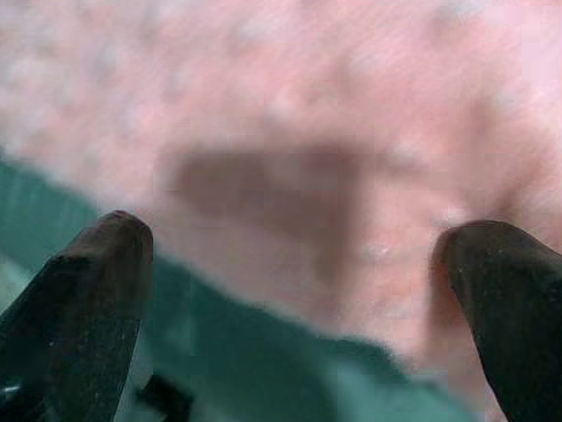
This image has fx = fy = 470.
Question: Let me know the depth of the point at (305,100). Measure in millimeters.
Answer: 102 mm.

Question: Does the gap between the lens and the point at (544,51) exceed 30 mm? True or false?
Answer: True.

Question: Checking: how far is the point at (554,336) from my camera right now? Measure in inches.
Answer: 2.7 in.

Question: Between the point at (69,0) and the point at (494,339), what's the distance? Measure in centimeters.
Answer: 13.3 cm.

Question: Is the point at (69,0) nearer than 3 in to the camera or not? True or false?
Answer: False.

